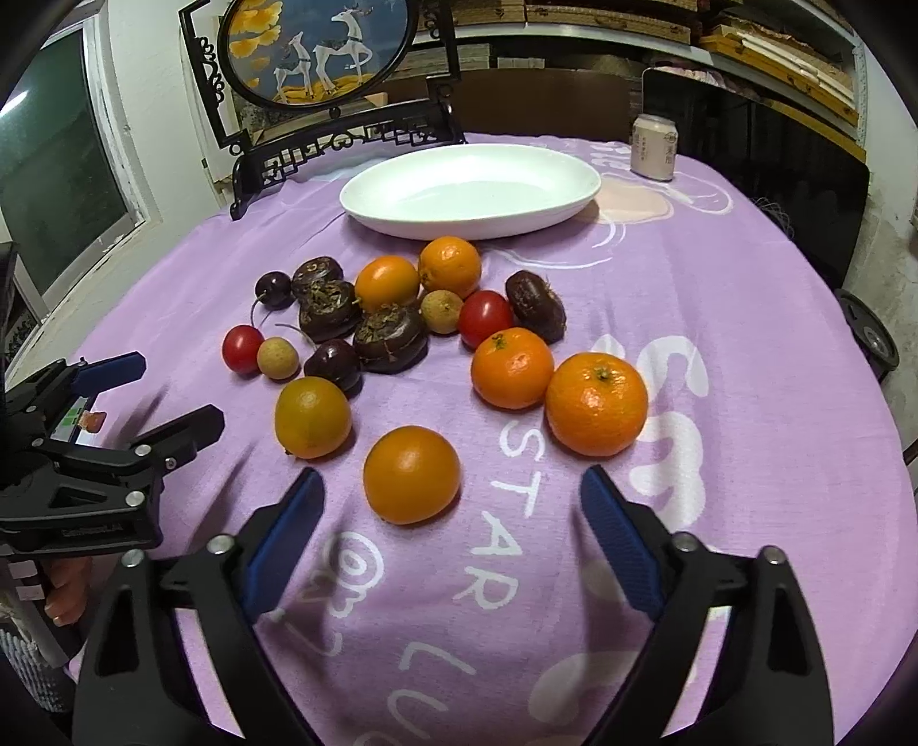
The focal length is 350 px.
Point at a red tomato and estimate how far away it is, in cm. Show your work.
Location: (486, 314)
Endpoints: (459, 330), (507, 300)
Apparent size = √((507 - 459)² + (330 - 300)²) = 57 px
Real size ≈ 3.0 cm
Distance from the camera = focal length × real size / apparent size = 350 × 3.0 / 57 = 18.4 cm
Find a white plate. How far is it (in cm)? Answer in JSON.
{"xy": [473, 193], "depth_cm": 33.6}
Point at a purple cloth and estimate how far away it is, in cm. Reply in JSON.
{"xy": [482, 625], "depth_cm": 10.1}
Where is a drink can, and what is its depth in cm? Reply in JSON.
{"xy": [654, 138], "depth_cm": 32.6}
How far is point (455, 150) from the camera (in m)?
0.386
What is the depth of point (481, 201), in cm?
31.7
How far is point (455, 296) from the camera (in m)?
0.197
